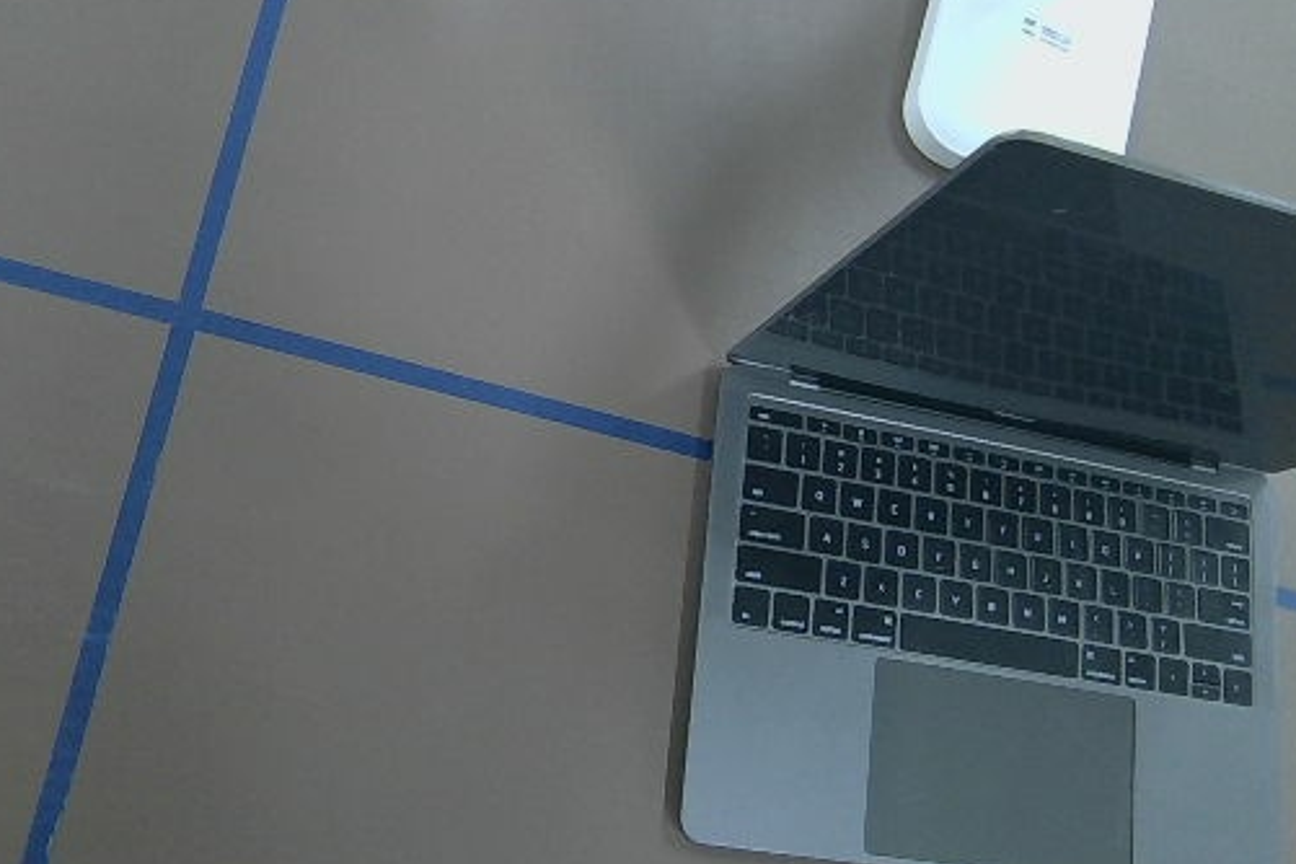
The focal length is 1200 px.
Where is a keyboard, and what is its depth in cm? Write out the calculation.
Position in the image: (885, 539)
Endpoints: (983, 663), (1016, 453)
Size in the image = √((1016 − 983)² + (663 − 453)²) = 213 px
Real size ≈ 10.4 cm
Depth = focal length × real size ÷ size in the image = 1200 × 10.4 ÷ 213 = 58.6 cm
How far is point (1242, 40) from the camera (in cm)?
68.1
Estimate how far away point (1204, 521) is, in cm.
60.2
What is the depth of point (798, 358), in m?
0.548
